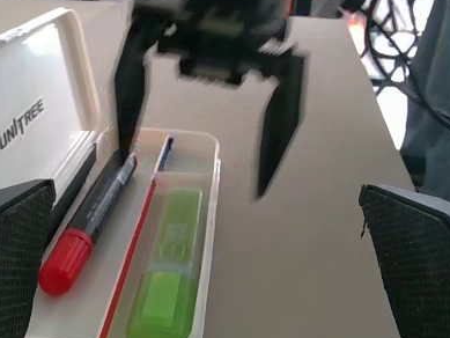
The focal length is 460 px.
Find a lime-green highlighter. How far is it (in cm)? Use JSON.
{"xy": [161, 318], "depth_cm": 20.7}
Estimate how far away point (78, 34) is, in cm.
34.1
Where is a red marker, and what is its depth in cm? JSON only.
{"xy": [68, 257], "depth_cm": 24.2}
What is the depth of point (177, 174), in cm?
32.8
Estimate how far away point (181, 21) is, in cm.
23.5
